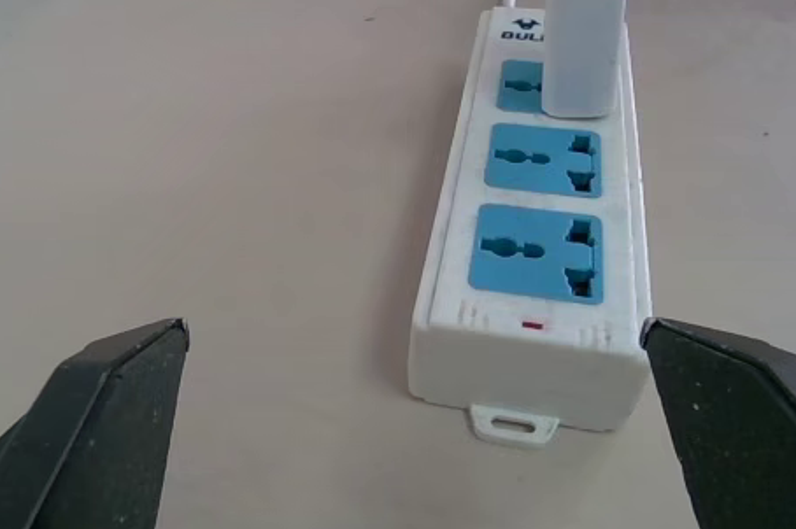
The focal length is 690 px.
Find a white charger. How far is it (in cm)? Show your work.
Location: (584, 23)
Opposite edges: (544, 21), (623, 23)
Size in the image = √((623 - 544)² + (23 - 21)²) = 79 px
Real size ≈ 2.1 cm
Distance = focal length × real size / size in the image = 690 × 2.1 / 79 = 18.3 cm
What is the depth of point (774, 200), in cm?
24.4
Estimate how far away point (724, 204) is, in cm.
24.3
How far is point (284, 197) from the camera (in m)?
0.249
